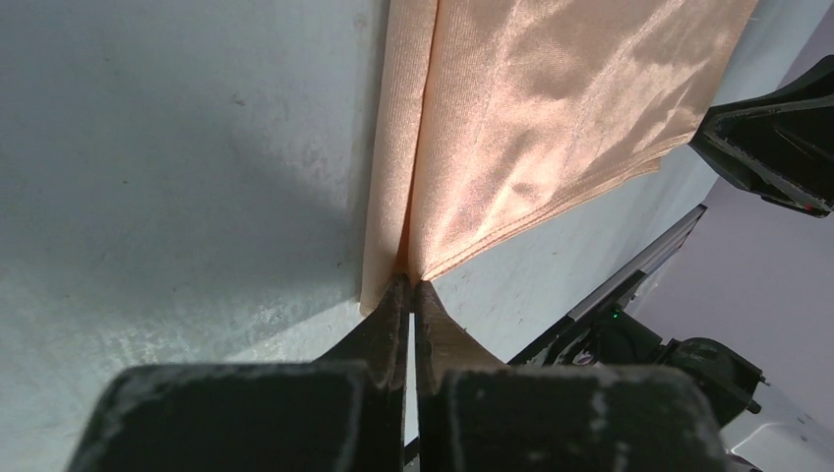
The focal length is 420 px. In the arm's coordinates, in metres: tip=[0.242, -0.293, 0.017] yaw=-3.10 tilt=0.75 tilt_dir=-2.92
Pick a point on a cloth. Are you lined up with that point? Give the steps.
Cloth: pixel (546, 93)
Spot straight below the gripper: (398, 274)
Gap right in the picture ~ 0.065 m
Gap up in the picture ~ 0.050 m
Picture right, in the arm's axes = (cos(yaw), sin(yaw)) = (cos(-3.10), sin(-3.10)) = (-0.999, -0.042)
Picture up, in the arm's axes = (-sin(yaw), cos(yaw)) = (0.042, -0.999)
Move = gap right * picture right + gap up * picture up = 0.065 * (-0.999, -0.042) + 0.050 * (0.042, -0.999) = (-0.063, -0.053) m
Target = tip + move = (0.242, -0.293) + (-0.063, -0.053) = (0.179, -0.346) m
Length of the move = sqrt((-0.063)**2 + (-0.053)**2) = 0.082 m
Lined up (within 0.02 m)? 0.082 >= 0.02, so no
